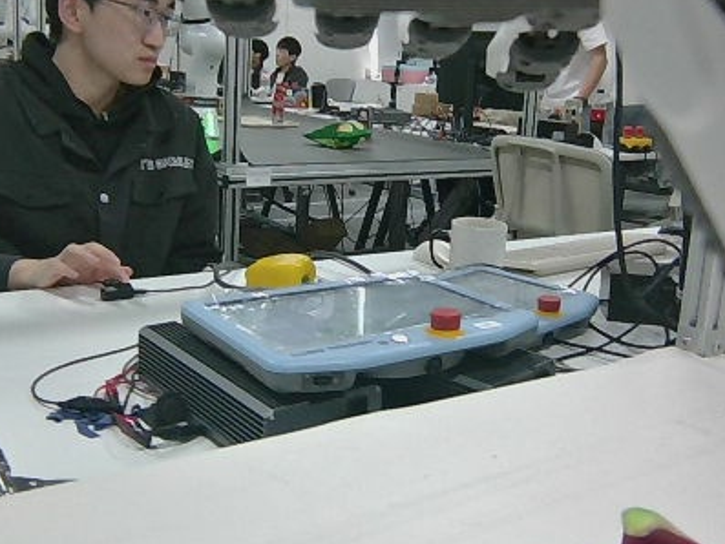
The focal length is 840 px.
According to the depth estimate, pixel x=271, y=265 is 117 centimetres from the camera.
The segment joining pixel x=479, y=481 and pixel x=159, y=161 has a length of 105 centimetres.
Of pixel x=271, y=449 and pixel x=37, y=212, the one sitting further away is pixel x=37, y=212.
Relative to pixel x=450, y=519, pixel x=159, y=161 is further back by 94 centimetres.
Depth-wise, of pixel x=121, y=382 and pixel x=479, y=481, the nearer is pixel x=479, y=481.
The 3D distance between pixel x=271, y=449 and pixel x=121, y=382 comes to 37 centimetres.
